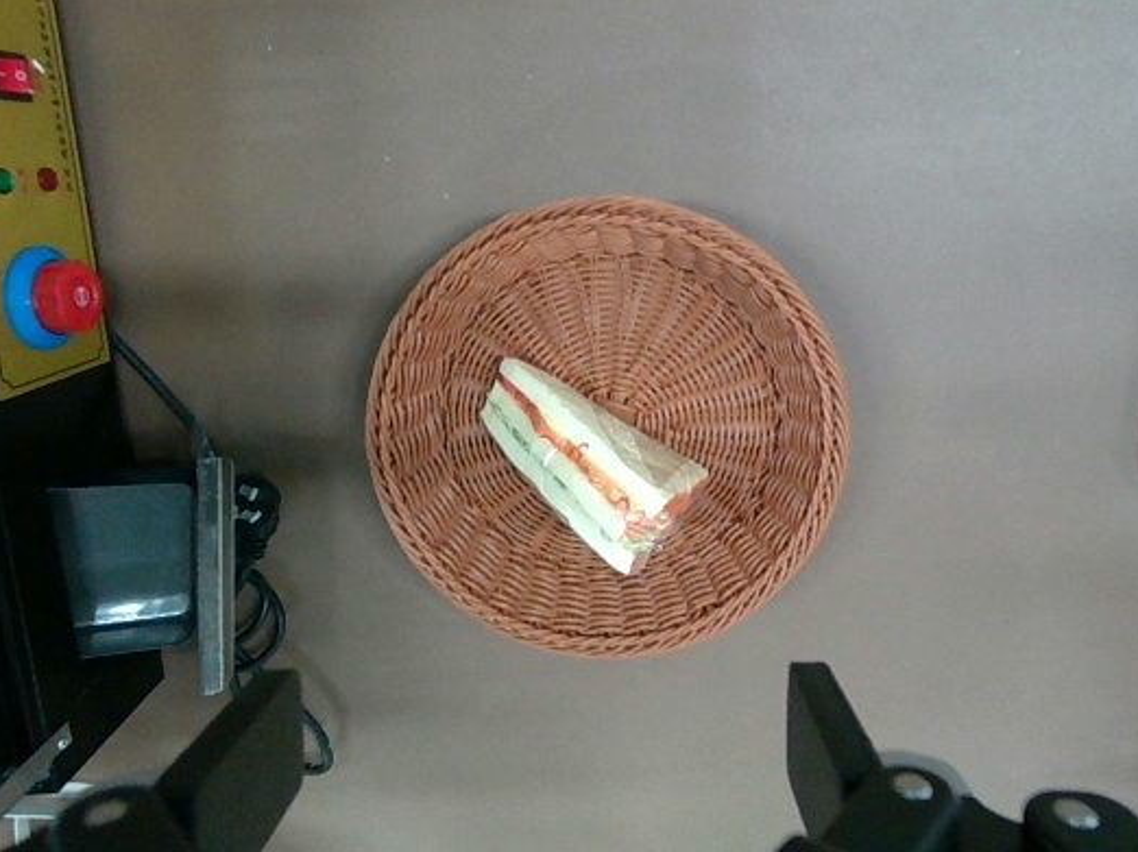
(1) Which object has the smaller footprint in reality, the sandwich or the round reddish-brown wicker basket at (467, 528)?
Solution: The sandwich
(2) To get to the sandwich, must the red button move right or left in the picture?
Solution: Right
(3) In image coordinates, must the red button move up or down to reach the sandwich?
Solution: Down
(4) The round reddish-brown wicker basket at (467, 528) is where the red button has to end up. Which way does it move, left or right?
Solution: Right
